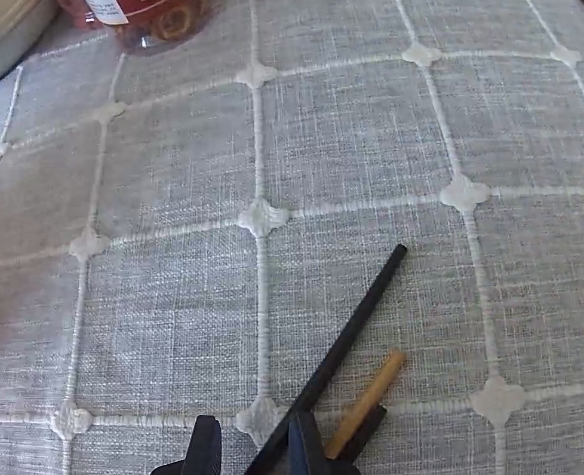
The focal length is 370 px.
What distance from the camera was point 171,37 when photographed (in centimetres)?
20.3

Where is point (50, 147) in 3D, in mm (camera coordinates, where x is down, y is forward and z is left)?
(-49, 192, 119)

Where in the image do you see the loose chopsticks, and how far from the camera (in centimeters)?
(350, 336), 13.1 centimeters

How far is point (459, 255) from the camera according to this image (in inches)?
5.39

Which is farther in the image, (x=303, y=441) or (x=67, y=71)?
(x=67, y=71)

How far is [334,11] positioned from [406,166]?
3.89 inches

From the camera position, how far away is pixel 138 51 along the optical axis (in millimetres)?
209

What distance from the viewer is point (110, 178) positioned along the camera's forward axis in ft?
0.575

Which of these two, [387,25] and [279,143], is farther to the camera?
[387,25]

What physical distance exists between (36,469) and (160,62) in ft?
0.633

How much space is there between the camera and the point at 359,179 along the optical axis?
155 millimetres

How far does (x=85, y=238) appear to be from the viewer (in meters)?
0.164

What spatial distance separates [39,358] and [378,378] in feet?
0.417

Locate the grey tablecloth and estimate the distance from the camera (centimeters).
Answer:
[374,145], 16.0 centimeters

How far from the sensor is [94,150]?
0.604 ft

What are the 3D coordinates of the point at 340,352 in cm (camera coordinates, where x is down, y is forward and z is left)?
(3.5, 12.9, -1.5)

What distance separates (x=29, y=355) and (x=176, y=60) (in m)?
0.152

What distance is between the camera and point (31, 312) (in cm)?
15.4

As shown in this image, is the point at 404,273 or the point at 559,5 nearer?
the point at 404,273
